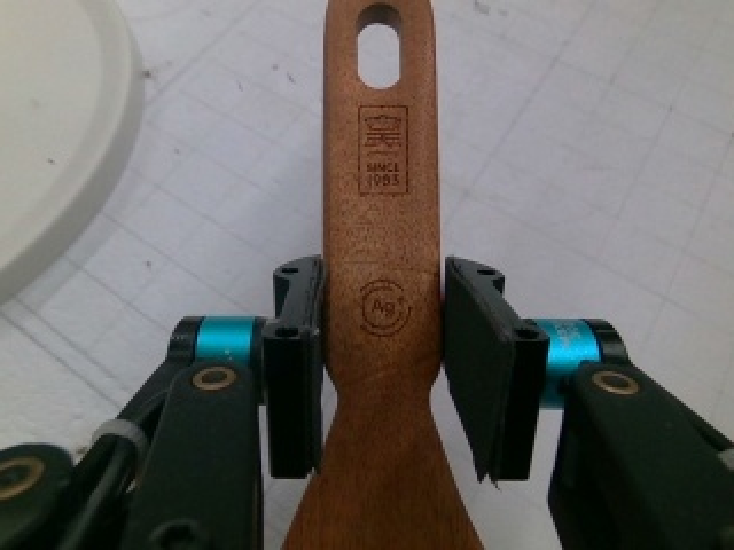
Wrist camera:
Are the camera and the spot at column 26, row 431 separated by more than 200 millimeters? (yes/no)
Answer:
no
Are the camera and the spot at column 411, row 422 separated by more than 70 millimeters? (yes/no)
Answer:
yes
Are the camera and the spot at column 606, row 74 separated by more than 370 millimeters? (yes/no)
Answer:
no
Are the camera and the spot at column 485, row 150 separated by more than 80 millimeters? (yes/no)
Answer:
yes
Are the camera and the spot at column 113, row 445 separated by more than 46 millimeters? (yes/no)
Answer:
yes
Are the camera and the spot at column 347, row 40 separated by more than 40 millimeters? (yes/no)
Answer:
yes
